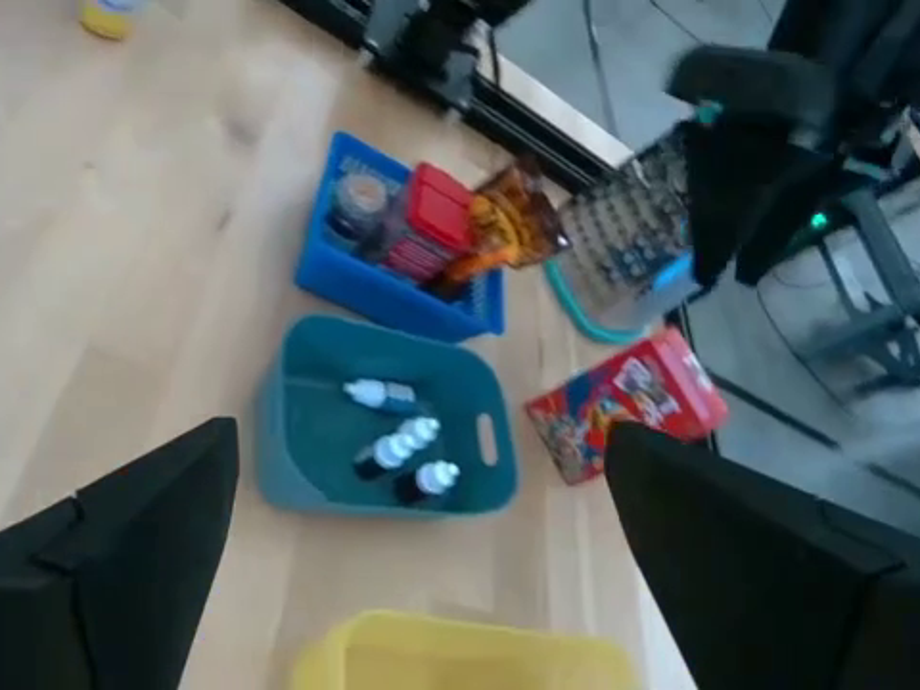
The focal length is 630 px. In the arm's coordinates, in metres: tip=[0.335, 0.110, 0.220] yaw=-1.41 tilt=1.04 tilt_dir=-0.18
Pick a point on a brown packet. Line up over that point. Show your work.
Brown packet: at (514, 217)
Spot straight below the gripper: (131, 636)
Error right in the image ≈ 0.187 m
Error up in the image ≈ 0.274 m
Image right, in the arm's axes = (cos(yaw), sin(yaw)) = (cos(-1.41), sin(-1.41)) = (0.160, -0.987)
Image up, in the arm's axes = (-sin(yaw), cos(yaw)) = (0.987, 0.160)
Move = error right × image right + error up × image up = 0.187 × (0.160, -0.987) + 0.274 × (0.987, 0.160) = (0.300, -0.141) m
New position = tip + move = (0.335, 0.110) + (0.300, -0.141) = (0.635, -0.031) m
Distance to move = √(0.300² + (-0.141)²) = 0.331 m
Already lined up (within 0.02 m)? 0.331 ≥ 0.02, so no
